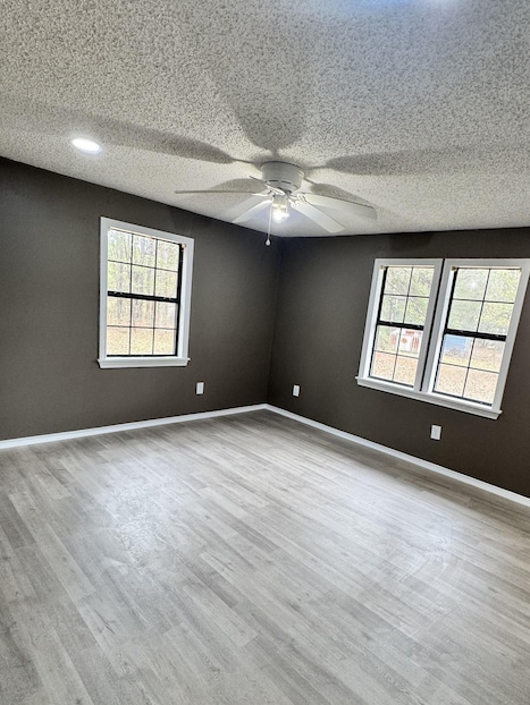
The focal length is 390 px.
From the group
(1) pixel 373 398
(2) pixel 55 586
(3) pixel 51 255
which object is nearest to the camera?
(2) pixel 55 586

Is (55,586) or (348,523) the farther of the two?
(348,523)

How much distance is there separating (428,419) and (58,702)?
3622mm

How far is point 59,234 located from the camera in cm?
371

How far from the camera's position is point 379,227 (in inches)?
161

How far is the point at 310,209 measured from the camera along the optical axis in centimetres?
304

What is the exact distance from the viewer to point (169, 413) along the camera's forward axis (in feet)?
15.4

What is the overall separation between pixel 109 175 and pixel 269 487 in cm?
297

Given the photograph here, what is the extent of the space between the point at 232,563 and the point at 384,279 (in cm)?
343

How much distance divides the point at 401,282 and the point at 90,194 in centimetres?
323

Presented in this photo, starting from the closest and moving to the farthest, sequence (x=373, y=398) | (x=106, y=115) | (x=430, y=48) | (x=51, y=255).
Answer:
(x=430, y=48)
(x=106, y=115)
(x=51, y=255)
(x=373, y=398)

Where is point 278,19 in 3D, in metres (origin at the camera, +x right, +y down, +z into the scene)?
(0.05, -1.09, 1.39)

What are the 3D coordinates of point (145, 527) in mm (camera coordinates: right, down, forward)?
(-773, 1164, 2486)

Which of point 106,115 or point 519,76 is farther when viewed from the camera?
point 106,115

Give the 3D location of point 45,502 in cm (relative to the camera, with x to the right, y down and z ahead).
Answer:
(-151, 106, 270)

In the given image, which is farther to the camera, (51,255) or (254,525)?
(51,255)

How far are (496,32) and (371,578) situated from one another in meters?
2.49

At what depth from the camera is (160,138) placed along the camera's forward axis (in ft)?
8.24

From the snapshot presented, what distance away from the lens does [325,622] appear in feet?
5.82

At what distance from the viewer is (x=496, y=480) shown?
11.2 feet

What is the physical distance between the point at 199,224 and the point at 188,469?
275 centimetres

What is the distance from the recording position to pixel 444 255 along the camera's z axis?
387 cm

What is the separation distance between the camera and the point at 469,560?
2339 millimetres
